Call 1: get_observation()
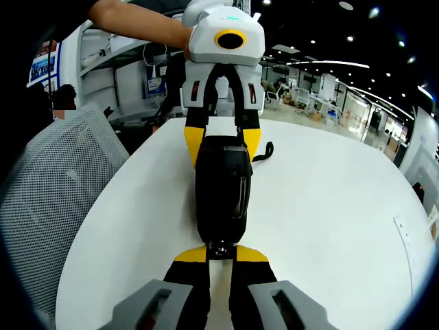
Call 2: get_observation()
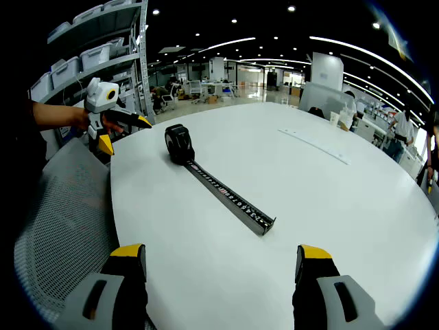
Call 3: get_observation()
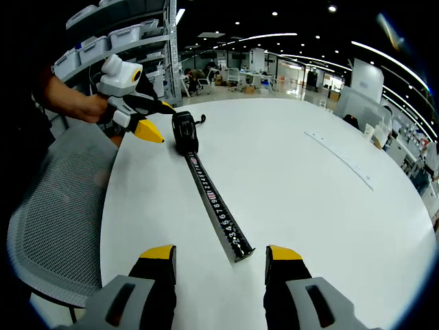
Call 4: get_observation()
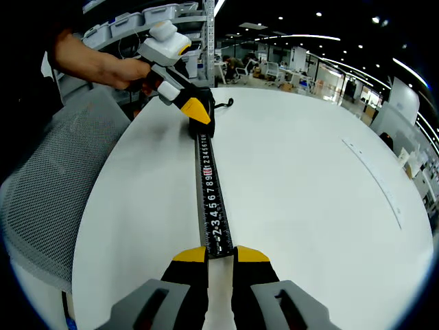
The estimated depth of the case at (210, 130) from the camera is 9.5 inches.
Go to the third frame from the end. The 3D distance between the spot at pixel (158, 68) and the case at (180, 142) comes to 241.9 inches.
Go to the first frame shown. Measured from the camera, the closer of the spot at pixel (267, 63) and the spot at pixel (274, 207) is the spot at pixel (274, 207).
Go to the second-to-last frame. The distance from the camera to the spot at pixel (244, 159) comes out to 11.4 inches.
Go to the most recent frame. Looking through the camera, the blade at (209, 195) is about 6.0 inches away.
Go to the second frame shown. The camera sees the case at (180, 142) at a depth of 12.1 inches.
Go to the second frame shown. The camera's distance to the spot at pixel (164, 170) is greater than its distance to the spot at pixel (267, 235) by 5.2 inches.
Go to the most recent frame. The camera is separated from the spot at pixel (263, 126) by 11.4 inches.
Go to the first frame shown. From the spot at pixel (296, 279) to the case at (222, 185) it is 4.6 inches.
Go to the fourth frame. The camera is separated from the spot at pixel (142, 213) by 5.8 inches.
